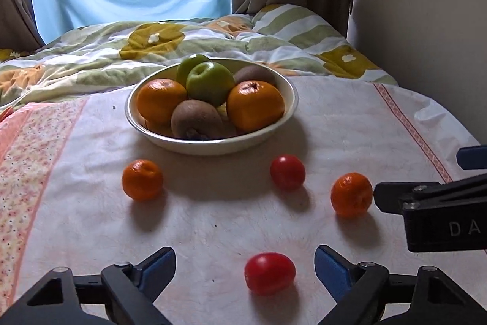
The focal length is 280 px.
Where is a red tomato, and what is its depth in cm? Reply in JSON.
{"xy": [268, 272], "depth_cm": 18.3}
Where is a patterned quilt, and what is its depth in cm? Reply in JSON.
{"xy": [101, 57], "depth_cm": 86.1}
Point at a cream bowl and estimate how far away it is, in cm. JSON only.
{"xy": [230, 145], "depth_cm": 25.4}
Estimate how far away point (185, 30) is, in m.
0.876
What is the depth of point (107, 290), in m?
0.084
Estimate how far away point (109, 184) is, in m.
0.259
